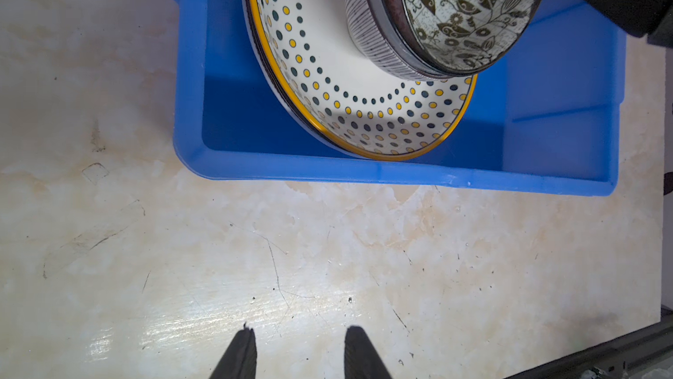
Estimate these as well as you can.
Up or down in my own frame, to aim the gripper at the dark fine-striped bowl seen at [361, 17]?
Shift up.

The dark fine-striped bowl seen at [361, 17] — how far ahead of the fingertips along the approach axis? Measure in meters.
0.137 meters in the pointing direction.

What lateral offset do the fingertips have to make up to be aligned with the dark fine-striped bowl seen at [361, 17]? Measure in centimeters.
Probably 4.2 centimeters to the right.

